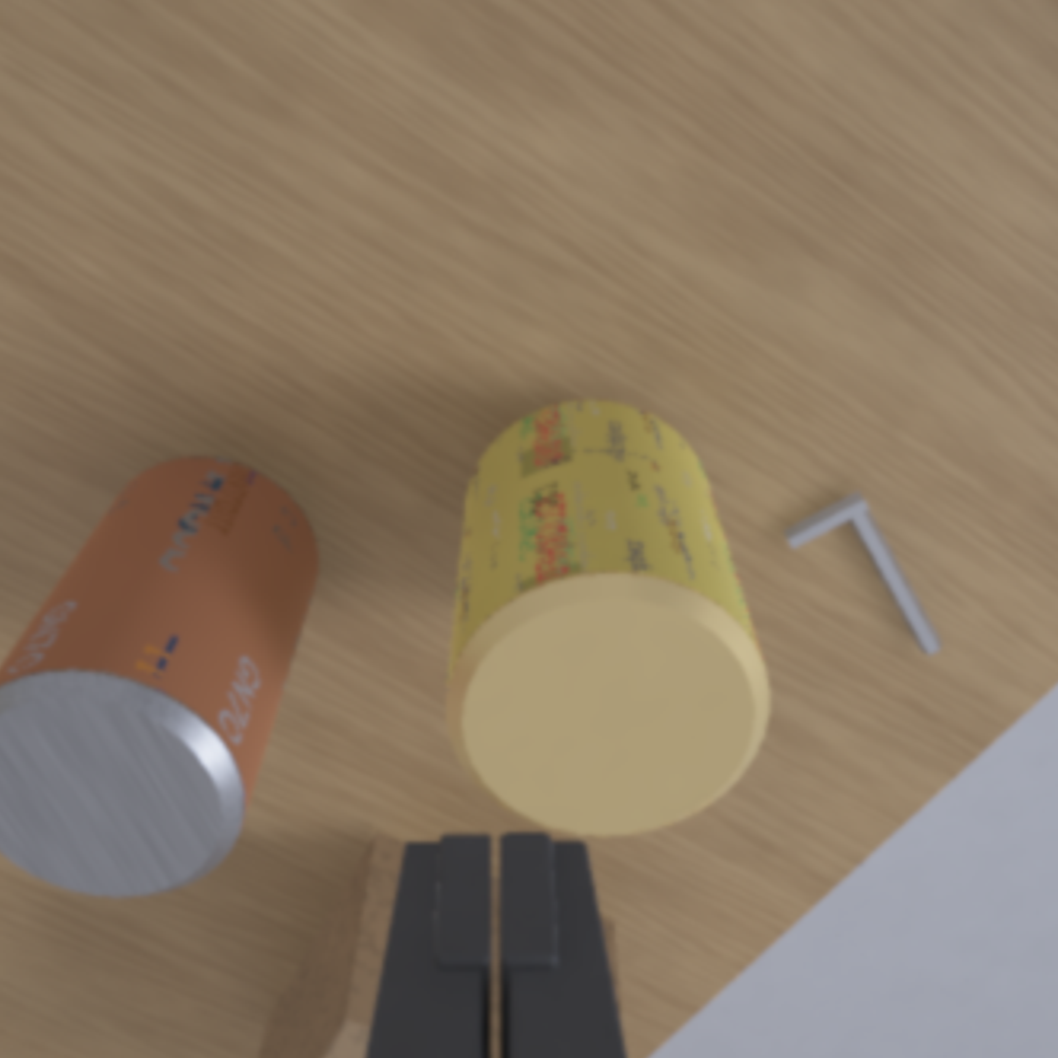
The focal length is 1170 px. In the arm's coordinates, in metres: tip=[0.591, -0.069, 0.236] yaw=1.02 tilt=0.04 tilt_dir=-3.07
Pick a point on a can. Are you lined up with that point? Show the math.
Can: at (600, 629)
Going straight down, the gripper lands at: (515, 281)
Gap right in the image ~ 0.020 m
Gap up in the image ~ -0.044 m
Image right, in the arm's axes = (cos(yaw), sin(yaw)) = (cos(1.02), sin(1.02)) = (0.523, 0.852)
Image up, in the arm's axes = (-sin(yaw), cos(yaw)) = (-0.852, 0.523)
Move = gap right * image right + gap up * image up = 0.020 * (0.523, 0.852) + (-0.044) * (-0.852, 0.523) = (0.048, -0.006) m
Goal = tip + move = (0.591, -0.069) + (0.048, -0.006) = (0.639, -0.075) m
Length of the move = sqrt(0.048**2 + (-0.006)**2) = 0.048 m
Lined up (within 0.02 m)? 0.048 >= 0.02, so no
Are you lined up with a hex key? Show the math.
Hex key: at (877, 559)
Going straight down, the gripper lands at: (515, 281)
Gap right in the image ~ 0.112 m
Gap up in the image ~ -0.081 m
Image right, in the arm's axes = (cos(yaw), sin(yaw)) = (cos(1.02), sin(1.02)) = (0.523, 0.852)
Image up, in the arm's axes = (-sin(yaw), cos(yaw)) = (-0.852, 0.523)
Move = gap right * image right + gap up * image up = 0.112 * (0.523, 0.852) + (-0.081) * (-0.852, 0.523) = (0.128, 0.053) m
Goal = tip + move = (0.591, -0.069) + (0.128, 0.053) = (0.719, -0.016) m
Length of the move = sqrt(0.128**2 + 0.053**2) = 0.139 m
Lined up (within 0.02 m)? 0.139 >= 0.02, so no
